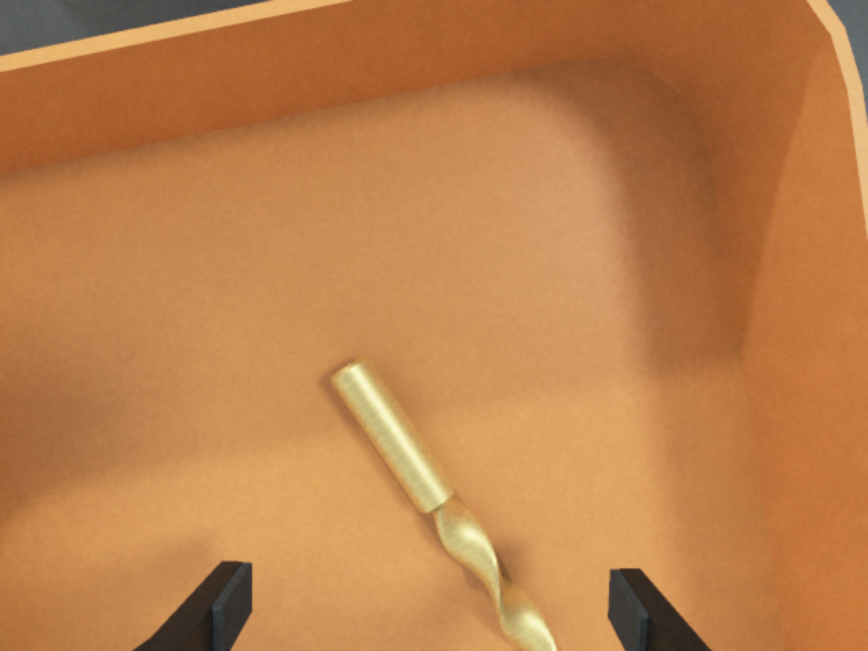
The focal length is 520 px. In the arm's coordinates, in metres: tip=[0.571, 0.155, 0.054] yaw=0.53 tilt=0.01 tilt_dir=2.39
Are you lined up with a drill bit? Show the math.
Drill bit: pixel (437, 498)
Going straight down, the gripper lands at: (431, 523)
Gap right in the image ≈ 0.001 m
Gap up in the image ≈ 0.012 m
Image right, in the arm's axes = (cos(yaw), sin(yaw)) = (cos(0.53), sin(0.53)) = (0.863, 0.506)
Image up, in the arm's axes = (-sin(yaw), cos(yaw)) = (-0.506, 0.863)
Move = gap right × image right + gap up × image up = 0.001 × (0.863, 0.506) + 0.012 × (-0.506, 0.863) = (-0.005, 0.011) m
Target = tip + move = (0.571, 0.155) + (-0.005, 0.011) = (0.566, 0.166) m
Distance to move = √((-0.005)² + 0.011²) = 0.012 m
Lined up (within 0.02 m)? 0.012 < 0.02, so yes
